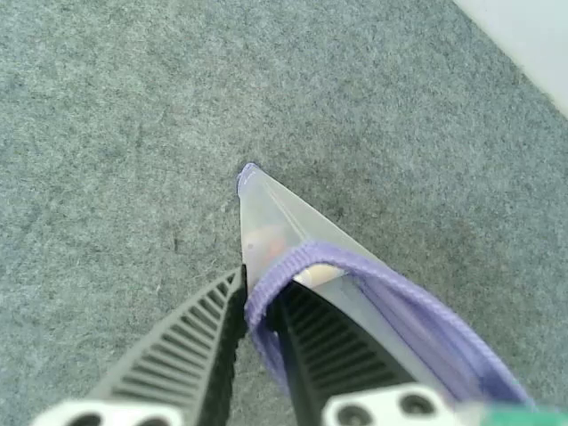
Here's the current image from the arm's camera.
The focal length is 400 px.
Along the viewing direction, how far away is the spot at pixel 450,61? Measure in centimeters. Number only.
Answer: 28.5
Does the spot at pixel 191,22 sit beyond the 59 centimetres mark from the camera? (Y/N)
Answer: N.
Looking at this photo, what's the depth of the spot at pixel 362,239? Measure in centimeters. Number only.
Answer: 29.1
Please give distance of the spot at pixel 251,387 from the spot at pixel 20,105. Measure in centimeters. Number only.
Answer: 23.1
